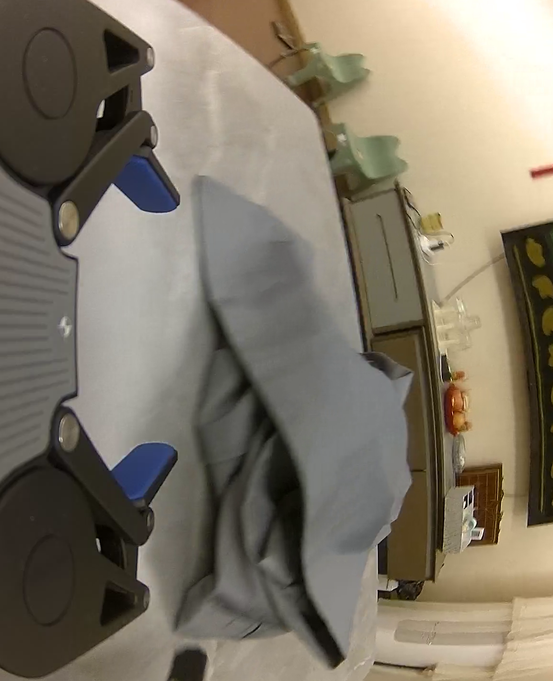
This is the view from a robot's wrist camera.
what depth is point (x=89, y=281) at That's 0.238 m.
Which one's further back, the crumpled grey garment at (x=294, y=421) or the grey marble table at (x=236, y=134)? It would be the grey marble table.
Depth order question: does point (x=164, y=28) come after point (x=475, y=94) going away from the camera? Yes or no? No
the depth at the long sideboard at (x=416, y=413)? Depth: 1.441 m.
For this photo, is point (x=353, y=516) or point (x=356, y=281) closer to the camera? The nearer one is point (x=353, y=516).
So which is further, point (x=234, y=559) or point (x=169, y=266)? Point (x=169, y=266) is further.
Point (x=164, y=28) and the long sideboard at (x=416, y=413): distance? I'd say 1.524 m.
